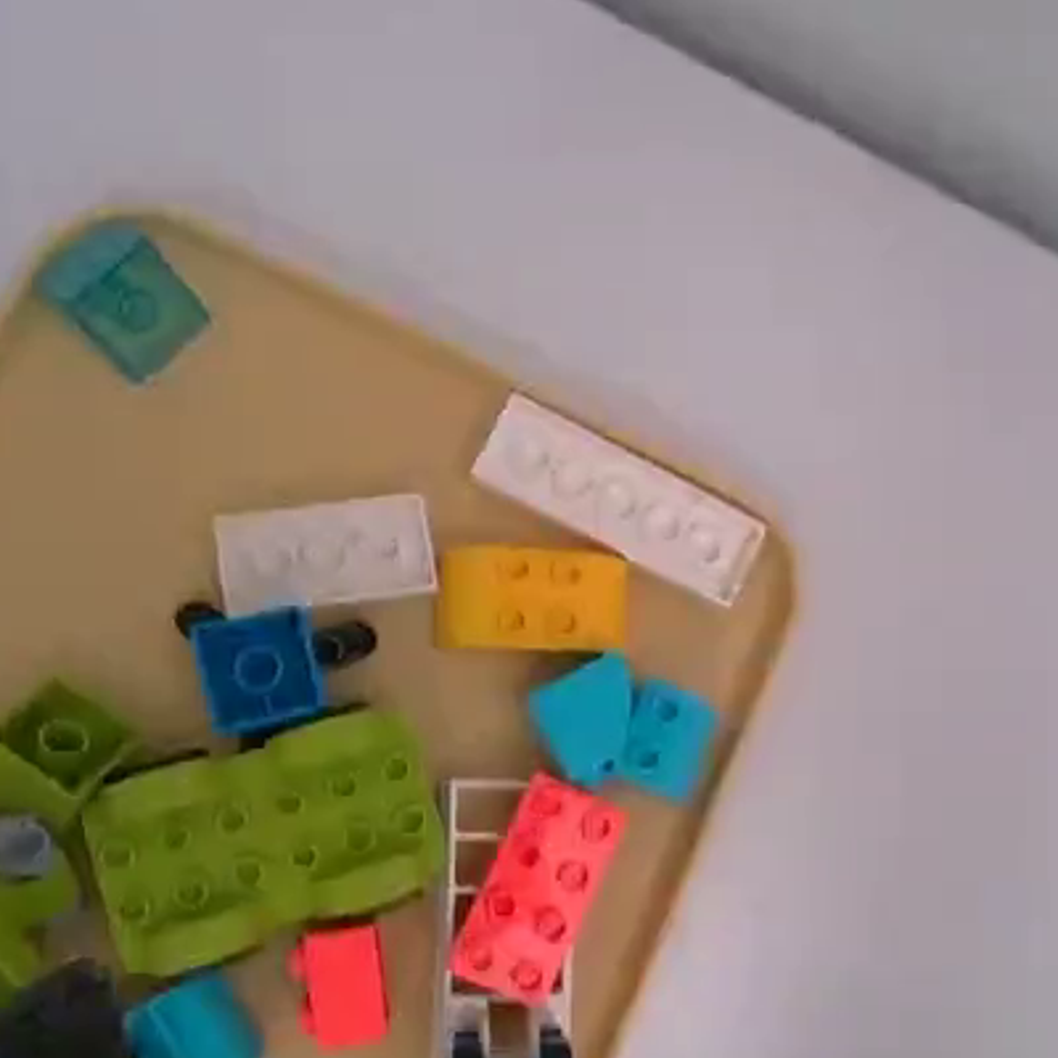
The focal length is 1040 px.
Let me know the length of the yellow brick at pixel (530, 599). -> 6.0 cm
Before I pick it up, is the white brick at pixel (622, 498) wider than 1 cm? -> yep
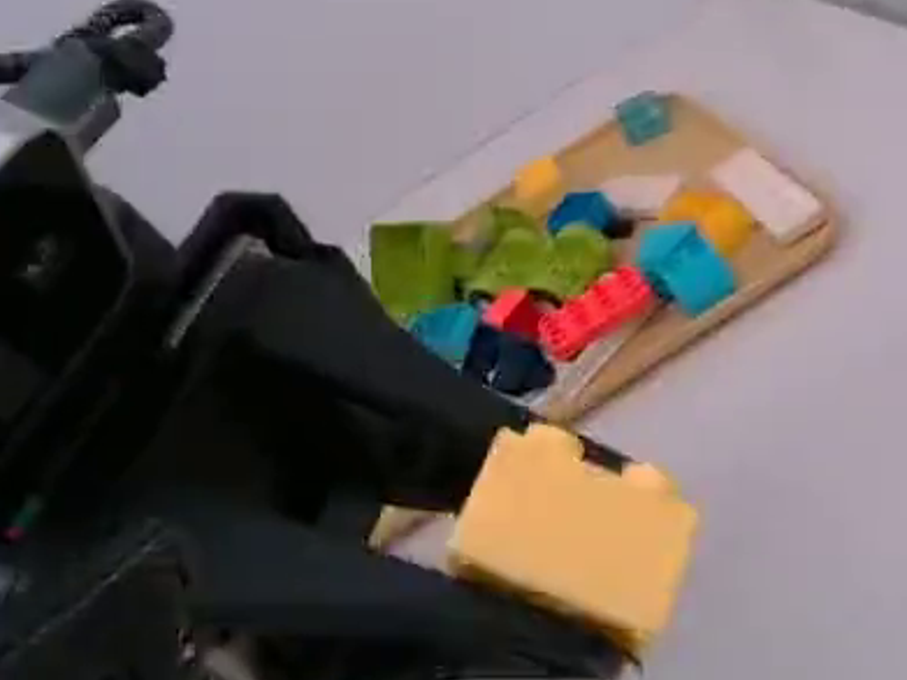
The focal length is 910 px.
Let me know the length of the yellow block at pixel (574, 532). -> 3.3 cm
